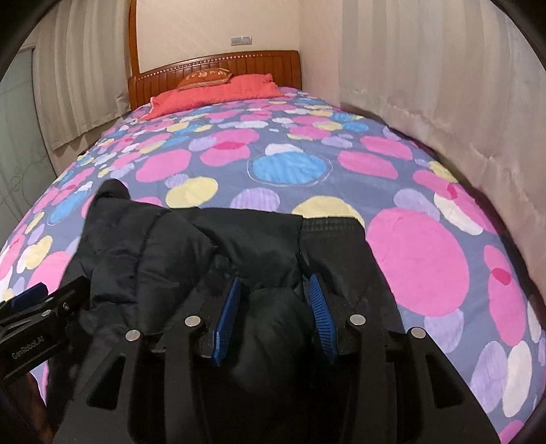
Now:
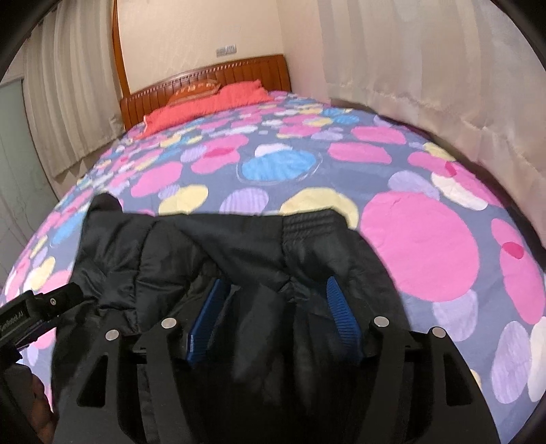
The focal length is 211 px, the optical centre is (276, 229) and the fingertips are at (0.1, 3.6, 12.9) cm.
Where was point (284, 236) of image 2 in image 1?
[301, 237]
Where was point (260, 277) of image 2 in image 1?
[273, 276]
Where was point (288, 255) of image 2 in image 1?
[303, 257]
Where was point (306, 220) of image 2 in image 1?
[326, 223]
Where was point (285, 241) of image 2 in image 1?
[302, 242]
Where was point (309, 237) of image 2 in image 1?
[326, 241]
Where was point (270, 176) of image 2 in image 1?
[281, 178]
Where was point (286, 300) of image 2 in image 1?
[301, 301]
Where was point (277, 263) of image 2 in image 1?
[292, 263]
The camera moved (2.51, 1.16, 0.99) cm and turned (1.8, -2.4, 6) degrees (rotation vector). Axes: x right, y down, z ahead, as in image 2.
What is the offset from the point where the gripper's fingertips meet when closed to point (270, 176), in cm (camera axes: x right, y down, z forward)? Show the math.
Match in image 1: (281, 178)
Lens distortion: small
With the camera's turn undone = (281, 178) rotated by (-1.8, 2.4, -6) degrees = (285, 184)
Parallax in x = 285 - 270 = 15 px
Pixels from centre = 285 - 276 = 9 px
Depth = (focal length * move right - pixels from centre * move ahead) / parallax = (211 * 2.51 - 9 * 0.99) / 15 = (529.61 - 8.91) / 15 = 520.7 / 15 = 34.7 cm
Right of the camera ~ -1.1 cm
Down from the camera ~ -9.0 cm
From the fingertips = (right, down, depth) - fingertips = (-1.1, -9.0, 34.7) - (0.1, 3.6, 12.9) = (-1.2, -12.6, 21.8) cm
If I closed now, would that point be between the fingertips? no
